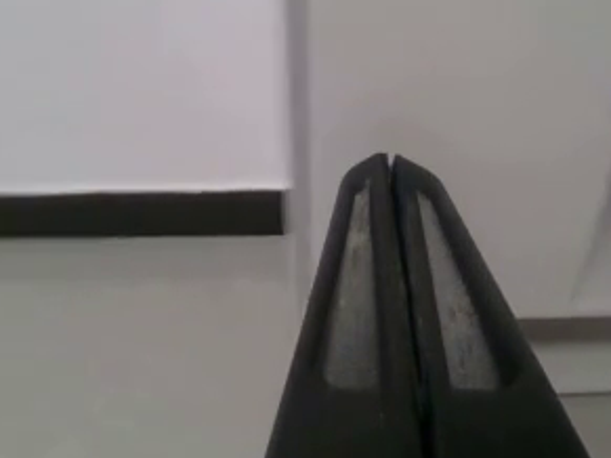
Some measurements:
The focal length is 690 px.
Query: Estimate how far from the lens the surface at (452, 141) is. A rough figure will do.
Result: 0.43 m.
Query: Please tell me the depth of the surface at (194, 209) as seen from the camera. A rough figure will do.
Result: 0.73 m.
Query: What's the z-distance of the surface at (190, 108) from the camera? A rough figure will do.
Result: 0.66 m.
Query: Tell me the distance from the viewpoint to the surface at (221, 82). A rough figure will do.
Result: 0.65 m.
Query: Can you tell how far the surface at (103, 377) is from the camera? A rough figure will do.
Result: 0.64 m.
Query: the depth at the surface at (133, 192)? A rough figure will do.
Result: 0.72 m.
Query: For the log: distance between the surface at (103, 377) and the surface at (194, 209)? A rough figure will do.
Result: 0.19 m.
